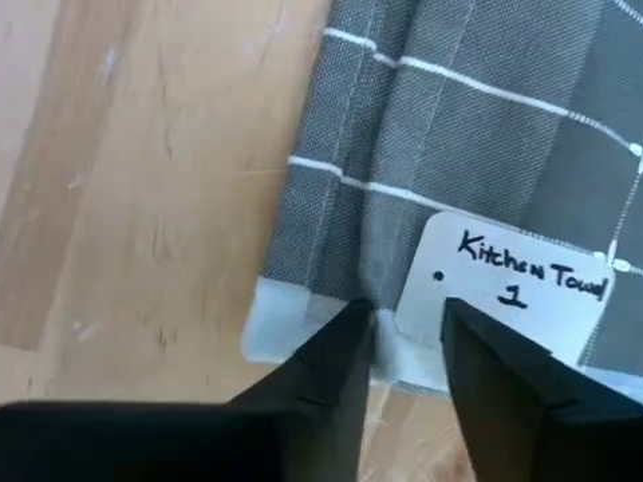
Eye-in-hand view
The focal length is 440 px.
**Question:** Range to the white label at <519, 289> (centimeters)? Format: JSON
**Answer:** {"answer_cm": 11.5}

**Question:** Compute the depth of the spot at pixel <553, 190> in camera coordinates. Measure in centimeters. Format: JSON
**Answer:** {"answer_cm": 11.2}

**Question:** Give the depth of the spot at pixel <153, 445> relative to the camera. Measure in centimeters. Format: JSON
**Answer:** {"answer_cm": 3.7}

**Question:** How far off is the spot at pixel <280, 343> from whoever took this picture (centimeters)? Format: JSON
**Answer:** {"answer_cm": 10.9}

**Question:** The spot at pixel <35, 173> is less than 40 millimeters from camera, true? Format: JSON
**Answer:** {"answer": false}

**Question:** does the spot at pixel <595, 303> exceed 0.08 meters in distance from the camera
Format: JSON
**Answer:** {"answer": true}

